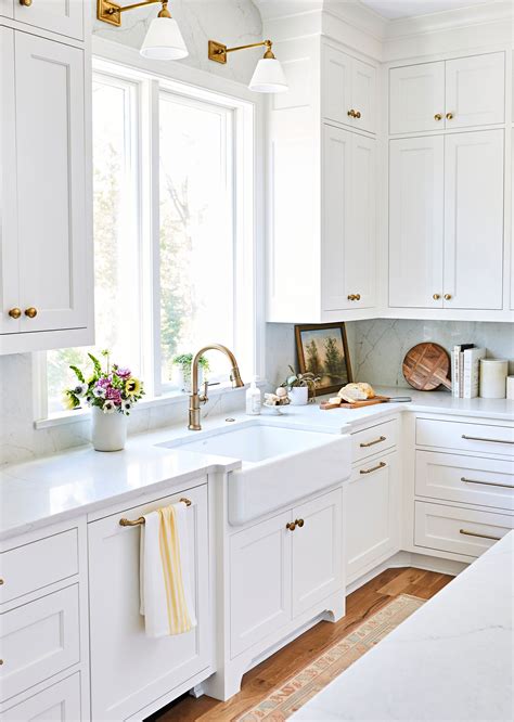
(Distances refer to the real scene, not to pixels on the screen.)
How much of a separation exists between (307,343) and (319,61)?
1.37 metres

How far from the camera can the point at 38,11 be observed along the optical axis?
2277mm

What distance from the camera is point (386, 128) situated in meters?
4.09

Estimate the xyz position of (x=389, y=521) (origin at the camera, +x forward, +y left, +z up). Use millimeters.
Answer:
(3873, -642, -779)

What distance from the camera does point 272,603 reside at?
116 inches

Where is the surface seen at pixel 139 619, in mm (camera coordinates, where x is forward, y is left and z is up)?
(2395, 352, -773)

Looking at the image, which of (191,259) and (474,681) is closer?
(474,681)

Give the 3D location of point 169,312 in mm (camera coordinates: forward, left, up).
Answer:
(3465, 378, 209)

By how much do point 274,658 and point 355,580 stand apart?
736 mm

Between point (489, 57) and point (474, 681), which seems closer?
point (474, 681)

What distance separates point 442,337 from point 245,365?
1.19 m

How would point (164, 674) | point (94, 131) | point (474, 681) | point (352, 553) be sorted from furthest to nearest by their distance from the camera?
1. point (352, 553)
2. point (94, 131)
3. point (164, 674)
4. point (474, 681)

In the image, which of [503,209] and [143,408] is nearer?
[143,408]

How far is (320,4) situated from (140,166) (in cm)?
113

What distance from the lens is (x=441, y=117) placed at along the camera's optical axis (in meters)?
3.93

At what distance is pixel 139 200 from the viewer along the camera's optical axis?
324 cm

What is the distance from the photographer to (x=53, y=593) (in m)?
2.10

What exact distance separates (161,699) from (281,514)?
77 centimetres

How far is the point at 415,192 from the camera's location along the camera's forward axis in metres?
4.05

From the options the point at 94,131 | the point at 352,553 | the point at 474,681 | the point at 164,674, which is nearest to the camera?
the point at 474,681

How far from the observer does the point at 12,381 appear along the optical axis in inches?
105

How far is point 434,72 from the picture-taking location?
12.9ft

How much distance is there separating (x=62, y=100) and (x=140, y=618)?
1.56 metres
